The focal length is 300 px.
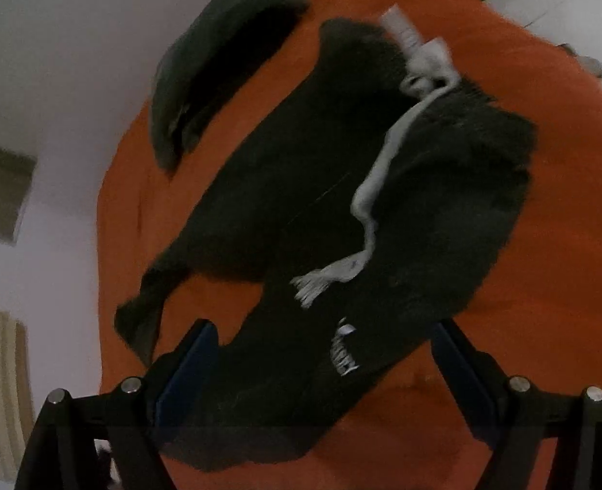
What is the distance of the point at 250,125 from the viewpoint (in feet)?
1.443

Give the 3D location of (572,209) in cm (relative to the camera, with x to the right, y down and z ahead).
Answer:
(23.0, -2.9, 17.5)

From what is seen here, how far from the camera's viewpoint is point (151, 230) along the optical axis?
2.027 feet

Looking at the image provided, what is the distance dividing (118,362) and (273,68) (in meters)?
0.827

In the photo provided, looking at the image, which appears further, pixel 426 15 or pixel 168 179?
pixel 168 179

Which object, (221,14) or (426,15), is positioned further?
(221,14)

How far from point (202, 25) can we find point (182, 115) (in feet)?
0.599

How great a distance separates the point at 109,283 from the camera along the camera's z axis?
0.793 metres

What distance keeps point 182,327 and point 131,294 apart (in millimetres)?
287

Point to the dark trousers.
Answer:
(326, 212)

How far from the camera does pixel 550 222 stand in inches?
7.41

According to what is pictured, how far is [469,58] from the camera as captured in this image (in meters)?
0.244

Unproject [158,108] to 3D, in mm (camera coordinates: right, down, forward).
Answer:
(-281, -261, 489)

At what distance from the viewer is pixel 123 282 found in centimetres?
70.1

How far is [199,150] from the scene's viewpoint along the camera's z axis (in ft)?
1.752

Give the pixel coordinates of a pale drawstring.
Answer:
[374, 183]

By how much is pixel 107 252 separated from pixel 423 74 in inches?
39.39

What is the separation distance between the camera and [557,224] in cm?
18.4

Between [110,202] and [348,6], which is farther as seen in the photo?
[110,202]
